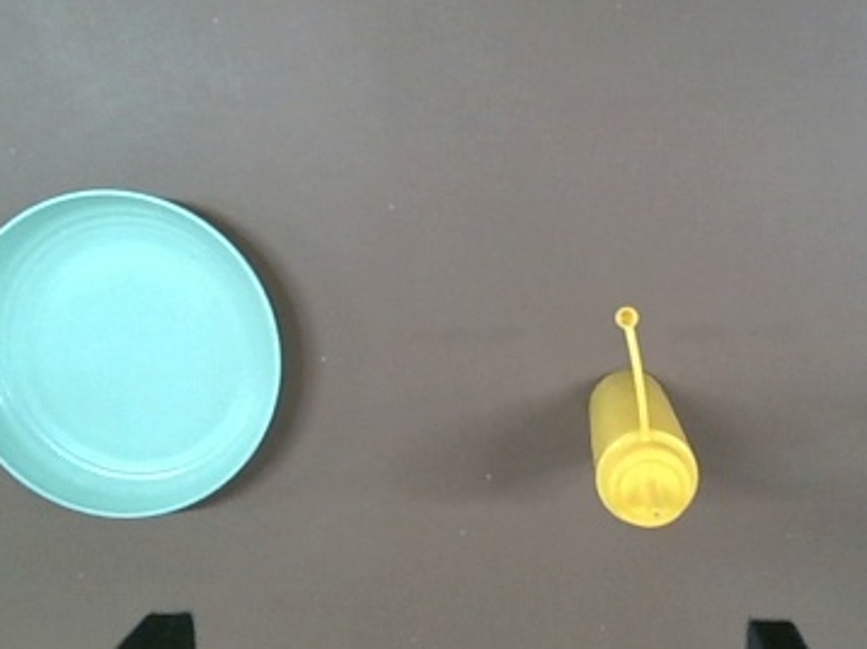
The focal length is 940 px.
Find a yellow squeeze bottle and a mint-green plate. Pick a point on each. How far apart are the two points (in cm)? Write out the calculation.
Yellow squeeze bottle: at (645, 463), depth ~ 42.9 cm
Mint-green plate: at (112, 342), depth ~ 57.4 cm
Difference in the image plane ~ 31.5 cm
Depth difference = 57.4 - 42.9 = 14.5 cm
Total distance = sqrt(difference in the image plane**2 + depth difference**2) = sqrt(31.5**2 + 14.5**2) = 34.7 cm
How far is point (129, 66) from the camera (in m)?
0.56
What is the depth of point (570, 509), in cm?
58.6
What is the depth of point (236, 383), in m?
0.57
